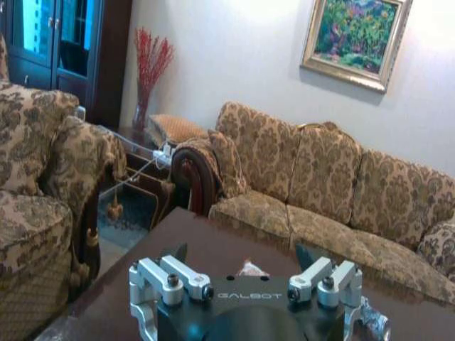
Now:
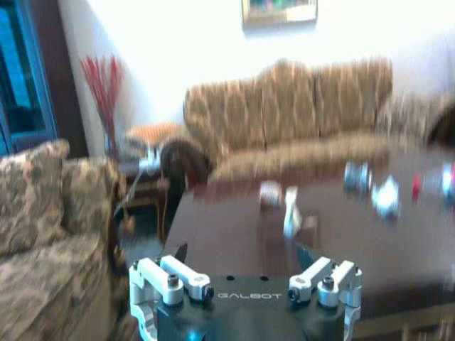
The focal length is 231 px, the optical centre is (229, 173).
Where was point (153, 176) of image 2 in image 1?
[161, 171]
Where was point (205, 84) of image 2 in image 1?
[244, 105]
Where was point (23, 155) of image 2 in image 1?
[31, 92]
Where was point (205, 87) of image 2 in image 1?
[244, 108]
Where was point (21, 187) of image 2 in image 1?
[14, 121]
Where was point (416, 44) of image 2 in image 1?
out of view
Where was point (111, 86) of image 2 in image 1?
[156, 65]
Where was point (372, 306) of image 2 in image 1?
out of view
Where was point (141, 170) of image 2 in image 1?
[152, 158]
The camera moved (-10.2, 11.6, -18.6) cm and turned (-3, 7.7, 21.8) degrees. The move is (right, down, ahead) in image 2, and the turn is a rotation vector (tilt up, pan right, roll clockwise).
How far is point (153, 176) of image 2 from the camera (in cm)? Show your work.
Same point in image 1: (161, 171)
Lens distortion: small
With the camera's turn undone = (161, 171) rotated by (3, -7.7, -21.8) degrees = (129, 191)
Shift in x = 129 - 153 = -24 px
Pixels from centre = 129 - 229 = -100 px
Depth = (focal length * move right - pixels from centre * move ahead) / shift = (231 * (-10.2) - (-100) * (-18.6)) / (-24) = (-2356.2 - 1860) / (-24) = -4216.2 / (-24) = 175.7 cm
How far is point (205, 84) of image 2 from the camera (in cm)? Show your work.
Same point in image 1: (244, 105)
Lens distortion: small, but non-square pixels can throw off triangulation
Depth by eye ≈ 222.6 cm
